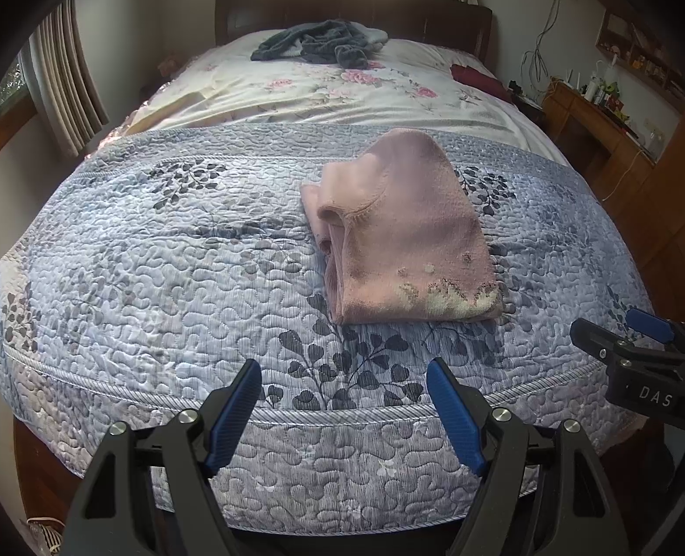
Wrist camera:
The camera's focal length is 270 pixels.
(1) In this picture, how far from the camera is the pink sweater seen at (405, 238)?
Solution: Close to 13.2 in.
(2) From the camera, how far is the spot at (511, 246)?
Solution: 15.3 in, roughly.
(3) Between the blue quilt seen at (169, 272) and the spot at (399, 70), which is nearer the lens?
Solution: That would be the blue quilt seen at (169, 272).
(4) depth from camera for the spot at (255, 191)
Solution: About 17.6 in from the camera.
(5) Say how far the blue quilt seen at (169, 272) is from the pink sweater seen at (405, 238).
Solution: They're about 12.8 in apart.
